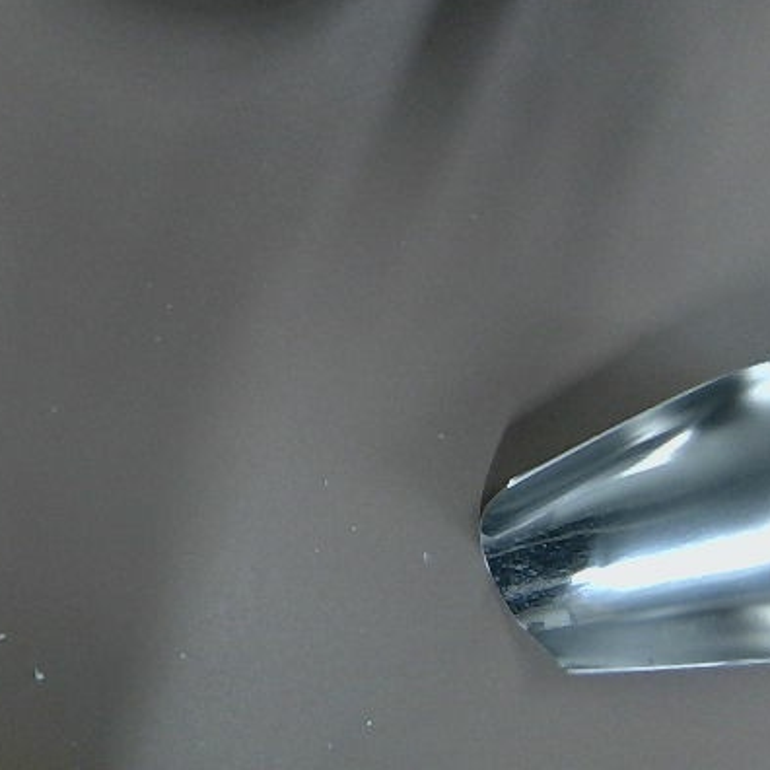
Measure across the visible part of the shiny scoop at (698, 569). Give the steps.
Actual size ≈ 9.4 cm
Opposite edges: (688, 390), (704, 668)
Apparent size = √((704 - 688)² + (668 - 390)²) = 278 px
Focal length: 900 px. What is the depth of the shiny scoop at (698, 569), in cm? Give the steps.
Distance = focal length × actual size / apparent size = 900 × 9.4 / 278 = 30.4 cm
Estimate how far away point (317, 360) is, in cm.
31.3
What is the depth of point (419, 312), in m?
0.312
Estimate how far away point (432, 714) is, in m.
0.318
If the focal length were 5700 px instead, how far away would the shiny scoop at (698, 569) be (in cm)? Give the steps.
Distance = focal length × actual size / apparent size = 5700 × 9.4 / 278 = 192.7 cm
